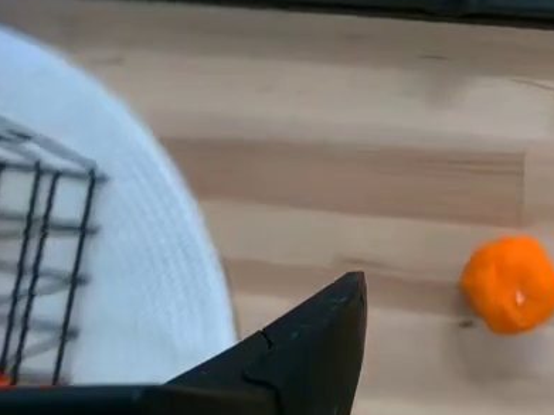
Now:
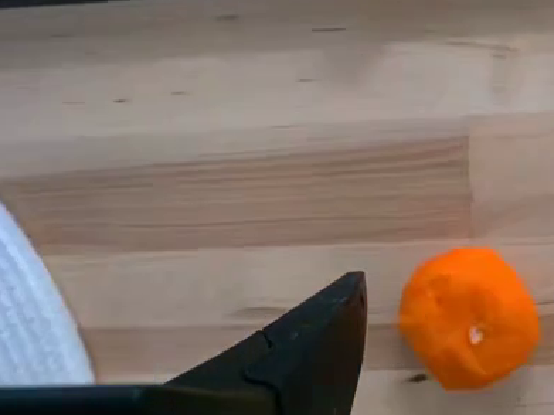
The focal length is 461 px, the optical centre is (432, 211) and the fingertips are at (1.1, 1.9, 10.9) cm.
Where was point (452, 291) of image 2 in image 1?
[505, 265]
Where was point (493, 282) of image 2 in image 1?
[536, 263]
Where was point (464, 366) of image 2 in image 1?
[509, 317]
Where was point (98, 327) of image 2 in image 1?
[234, 257]
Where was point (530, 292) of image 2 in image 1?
out of view
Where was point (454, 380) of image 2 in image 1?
[500, 326]
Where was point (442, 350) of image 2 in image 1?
[495, 304]
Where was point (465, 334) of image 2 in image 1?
[513, 296]
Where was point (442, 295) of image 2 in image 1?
[498, 267]
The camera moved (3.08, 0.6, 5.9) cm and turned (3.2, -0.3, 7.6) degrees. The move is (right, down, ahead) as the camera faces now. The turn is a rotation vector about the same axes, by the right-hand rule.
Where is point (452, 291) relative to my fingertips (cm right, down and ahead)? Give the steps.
Match in image 1: (505, 265)
Lens distortion: small
With the camera's turn undone = (505, 265) rotated by (-3.2, 0.3, -7.6) degrees = (516, 281)
Shift in x = 516 − 452 = 64 px
Pixels from centre = 516 − 432 = 84 px
Depth = (focal length × move right − pixels from centre × move ahead) ÷ shift = (461 × 3.08 − 84 × 5.9) ÷ 64 = (1419.88 − 495.6) ÷ 64 = 924.28 ÷ 64 = 14.4 cm
Right of the camera = (x − centre x) × depth ÷ focal length = (452 − 432) × 14.4 ÷ 461 = 0.6 cm
Down from the camera = (y − centre y) × depth ÷ focal length = (291 − 211) × 14.4 ÷ 461 = 2.5 cm
From the fingertips = (right, down, depth) − fingertips = (0.6, 2.5, 14.4) − (1.1, 1.9, 10.9) = (-0.5, 0.6, 3.5) cm
Between the fingers? no
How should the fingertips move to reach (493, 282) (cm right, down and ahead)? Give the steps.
Match in image 1: (536, 263)
Lens distortion: small
With the camera's turn undone = (536, 263) rotated by (-3.2, 0.3, -7.6) degrees = (547, 275)
Shift in x = 547 − 493 = 54 px
Pixels from centre = 547 − 432 = 115 px
Depth = (focal length × move right − pixels from centre × move ahead) ÷ shift = (461 × 3.08 − 115 × 5.9) ÷ 54 = (1419.88 − 678.5) ÷ 54 = 741.38 ÷ 54 = 13.7 cm
Right of the camera = (x − centre x) × depth ÷ focal length = (493 − 432) × 13.7 ÷ 461 = 1.8 cm
Down from the camera = (y − centre y) × depth ÷ focal length = (282 − 211) × 13.7 ÷ 461 = 2.1 cm
From the fingertips = (right, down, depth) − fingertips = (1.8, 2.1, 13.7) − (1.1, 1.9, 10.9) = (0.7, 0.2, 2.8) cm
Between the fingers? no
